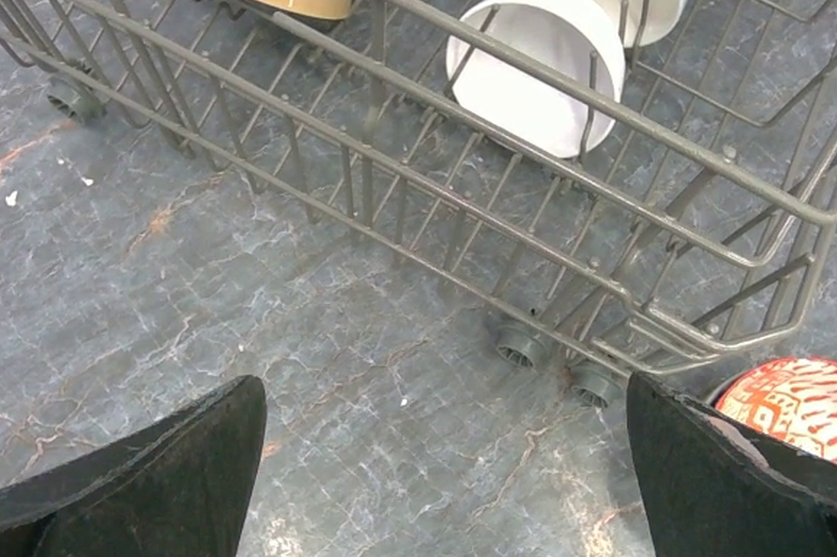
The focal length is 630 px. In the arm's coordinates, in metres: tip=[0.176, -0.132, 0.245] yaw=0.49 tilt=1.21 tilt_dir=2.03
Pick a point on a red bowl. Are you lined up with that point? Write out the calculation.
Red bowl: pixel (827, 417)
Where the gripper would land if lowered straight down: (417, 469)
Offset right in the image ≈ 0.209 m
Offset up in the image ≈ 0.019 m
Image right, in the arm's axes = (cos(yaw), sin(yaw)) = (cos(0.49), sin(0.49)) = (0.882, 0.471)
Image up, in the arm's axes = (-sin(yaw), cos(yaw)) = (-0.471, 0.882)
Move = offset right × image right + offset up × image up = 0.209 × (0.882, 0.471) + 0.019 × (-0.471, 0.882) = (0.175, 0.115) m
Target = tip + move = (0.176, -0.132) + (0.175, 0.115) = (0.351, -0.017) m
Length of the move = √(0.175² + 0.115²) = 0.209 m
Lined up (within 0.02 m)? 0.209 ≥ 0.02, so no
